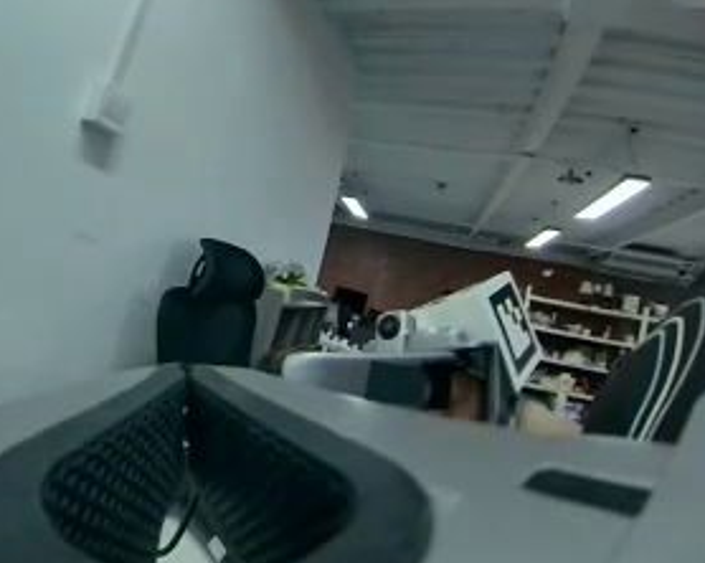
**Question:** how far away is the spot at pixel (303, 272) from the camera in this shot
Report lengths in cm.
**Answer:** 172.7 centimetres

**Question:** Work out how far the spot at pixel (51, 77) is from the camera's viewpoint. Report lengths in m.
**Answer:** 0.451 metres

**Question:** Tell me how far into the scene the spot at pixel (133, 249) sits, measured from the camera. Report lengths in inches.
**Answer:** 31.8 inches

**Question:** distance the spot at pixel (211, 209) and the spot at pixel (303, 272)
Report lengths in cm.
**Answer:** 67.9 centimetres

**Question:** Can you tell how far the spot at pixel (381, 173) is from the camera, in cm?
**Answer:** 464.0 centimetres

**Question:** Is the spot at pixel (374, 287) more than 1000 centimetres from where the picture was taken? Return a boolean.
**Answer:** false

